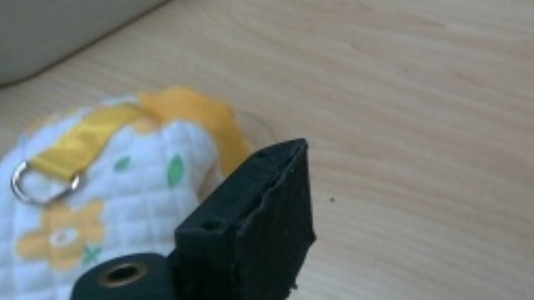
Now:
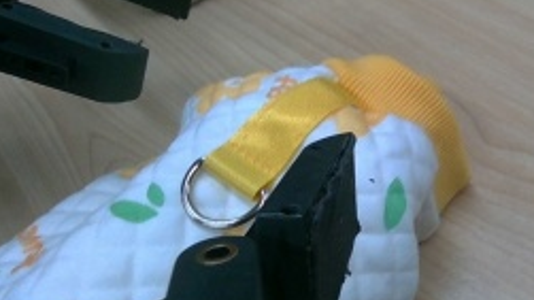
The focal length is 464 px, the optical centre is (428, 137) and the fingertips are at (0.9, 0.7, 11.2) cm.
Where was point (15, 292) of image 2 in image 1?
out of view
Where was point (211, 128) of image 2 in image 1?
[36, 143]
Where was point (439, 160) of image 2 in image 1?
[217, 146]
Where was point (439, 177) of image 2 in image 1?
[220, 157]
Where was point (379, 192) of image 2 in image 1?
[162, 164]
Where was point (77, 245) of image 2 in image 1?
out of view
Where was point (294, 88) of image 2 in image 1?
[103, 110]
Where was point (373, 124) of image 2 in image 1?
[163, 126]
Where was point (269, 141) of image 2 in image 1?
[82, 144]
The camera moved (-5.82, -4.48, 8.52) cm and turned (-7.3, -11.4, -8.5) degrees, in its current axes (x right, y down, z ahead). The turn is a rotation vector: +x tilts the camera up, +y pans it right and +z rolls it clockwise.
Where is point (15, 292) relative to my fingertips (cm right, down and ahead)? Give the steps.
Match in image 1: out of view, so can't triangulate
Depth ≈ 11.9 cm
Right of the camera = (x - centre x) * depth / focal length = (15 - 428) * 11.9 / 464 = -10.6 cm
Down from the camera = (y - centre y) * depth / focal length = (292 - 137) * 11.9 / 464 = 4.0 cm
Offset = (right, down, depth) - fingertips = (-10.6, 4.0, 11.9) - (0.9, 0.7, 11.2) = (-11.5, 3.3, 0.7) cm
Is that point where the fingertips would close? no
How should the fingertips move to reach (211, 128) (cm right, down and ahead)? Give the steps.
Match in image 1: (36, 143)
Lens distortion: small
Without the rotation = (36, 143) rotated by (7.3, 11.4, 8.5) degrees = (176, 42)
Disparity in y = 42 - 128 = -86 px
Pixels from centre = 42 - 137 = -95 px
Depth = (focal length * move down - pixels from centre * move ahead) / disparity = (464 * (-4.48) - (-95) * 8.52) / (-86) = (-2078.72 - (-809.4)) / (-86) = -1269.32 / (-86) = 14.8 cm
Right of the camera = (x - centre x) * depth / focal length = (211 - 428) * 14.8 / 464 = -6.9 cm
Down from the camera = (y - centre y) * depth / focal length = (128 - 137) * 14.8 / 464 = -0.3 cm
Offset = (right, down, depth) - fingertips = (-6.9, -0.3, 14.8) - (0.9, 0.7, 11.2) = (-7.8, -1.0, 3.6) cm
Is that point where the fingertips would close? no
